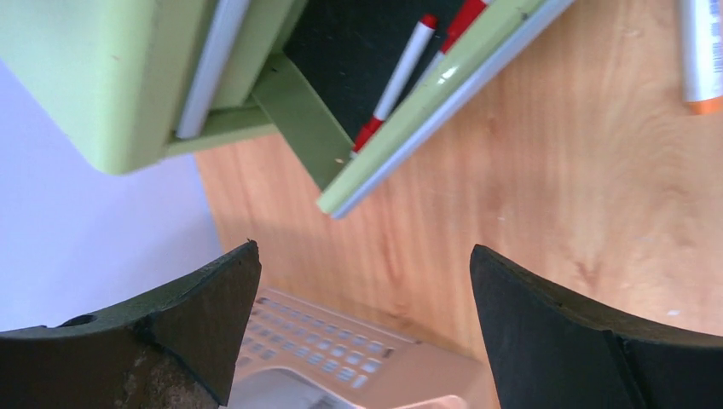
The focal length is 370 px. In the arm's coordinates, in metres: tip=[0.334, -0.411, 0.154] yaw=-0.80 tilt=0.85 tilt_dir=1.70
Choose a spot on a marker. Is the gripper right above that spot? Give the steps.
Marker: pixel (425, 27)
Where the gripper would land: (502, 174)
Offset right in the image: about -0.046 m
Offset up in the image: about 0.086 m
Image right, in the arm's axes = (cos(yaw), sin(yaw)) = (cos(-0.80), sin(-0.80)) = (0.697, -0.717)
Image up, in the arm's axes = (-sin(yaw), cos(yaw)) = (0.717, 0.697)
Move = offset right * image right + offset up * image up = -0.046 * (0.697, -0.717) + 0.086 * (0.717, 0.697) = (0.030, 0.093) m
Goal = tip + move = (0.334, -0.411) + (0.030, 0.093) = (0.364, -0.318) m
Length of the move = sqrt(0.030^2 + 0.093^2) = 0.098 m
Lined up (within 0.02 m)? 0.098 >= 0.02, so no
